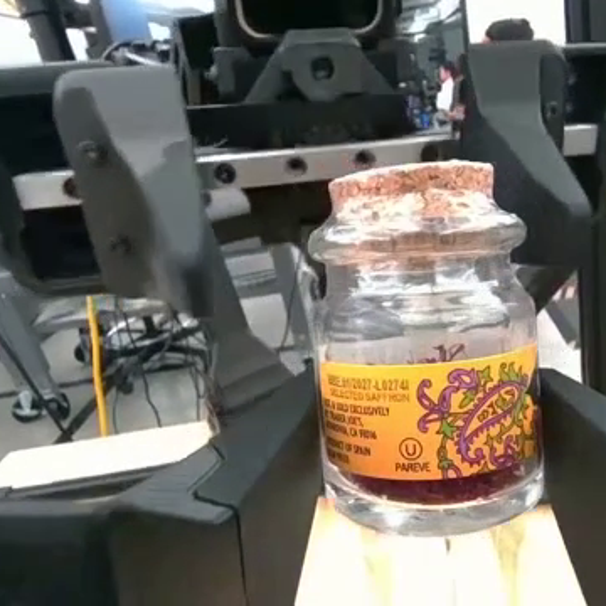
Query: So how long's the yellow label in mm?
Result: 35 millimetres
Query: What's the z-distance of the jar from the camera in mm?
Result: 83 millimetres
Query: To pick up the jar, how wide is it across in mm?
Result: 36 millimetres
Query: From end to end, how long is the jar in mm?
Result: 57 millimetres
